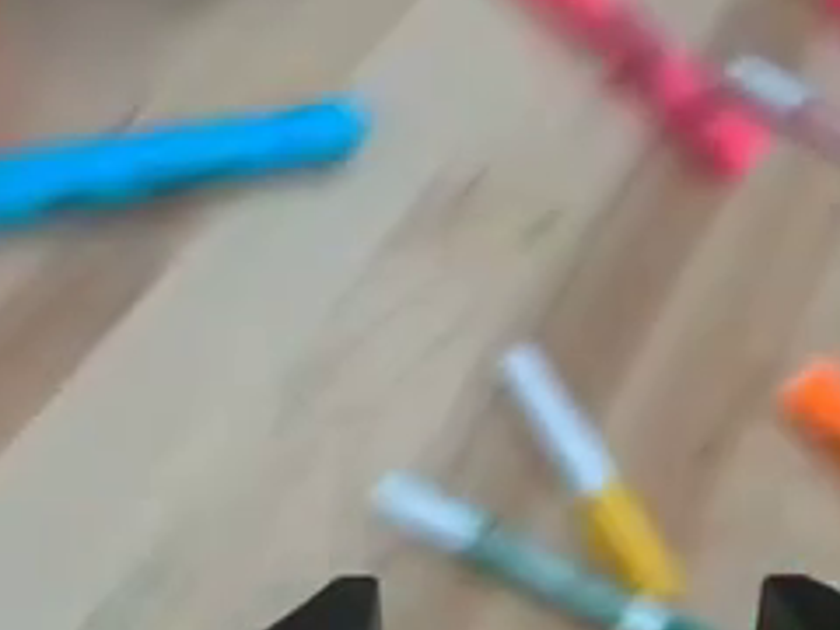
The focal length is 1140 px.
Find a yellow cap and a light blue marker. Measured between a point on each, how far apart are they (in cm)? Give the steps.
Yellow cap: pixel (621, 530), depth ≈ 33.0 cm
Light blue marker: pixel (106, 169), depth ≈ 31.2 cm
Gap in the image plane ≈ 17.6 cm
Depth gap = 33.0 − 31.2 = 1.8 cm
Straight-line distance = √(gap in the image plane² + depth gap²) = √(17.6² + 1.8²) = 17.7 cm
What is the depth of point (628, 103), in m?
0.412
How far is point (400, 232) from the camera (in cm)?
35.5
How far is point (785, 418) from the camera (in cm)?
38.0
